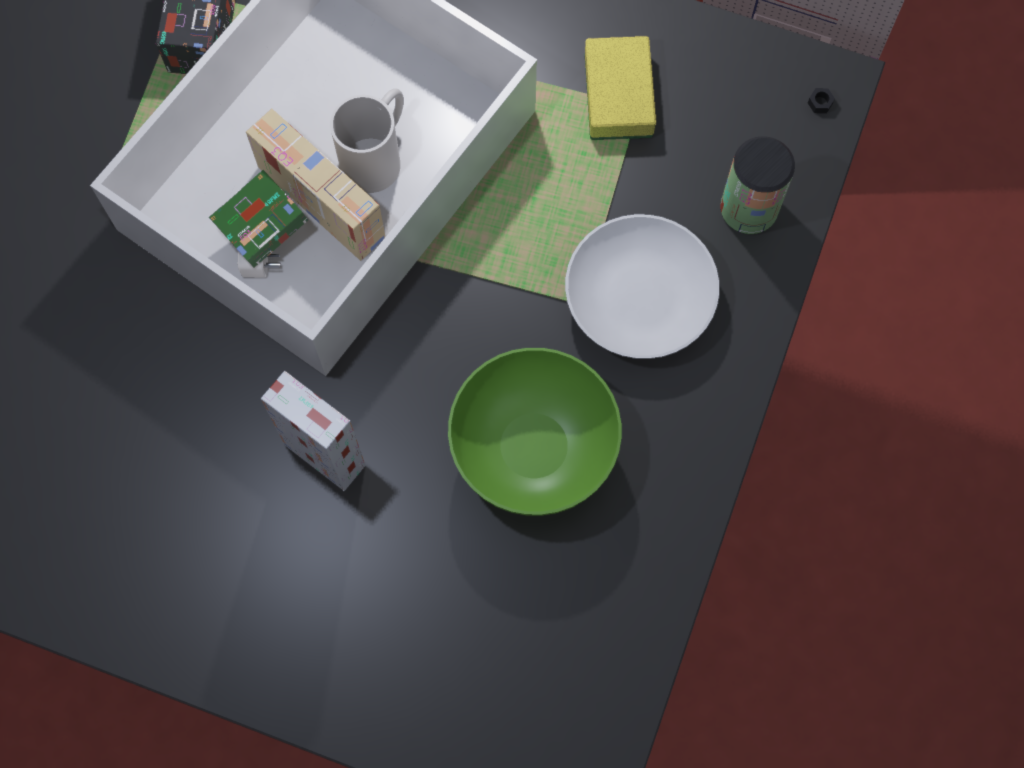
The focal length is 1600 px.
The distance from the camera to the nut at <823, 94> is 1.87 m.
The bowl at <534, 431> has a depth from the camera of 1.75 m.
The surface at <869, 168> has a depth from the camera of 2.86 m.
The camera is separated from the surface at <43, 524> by 1.72 m.
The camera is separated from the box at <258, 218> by 1.75 m.
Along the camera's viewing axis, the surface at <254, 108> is 1.87 m out.
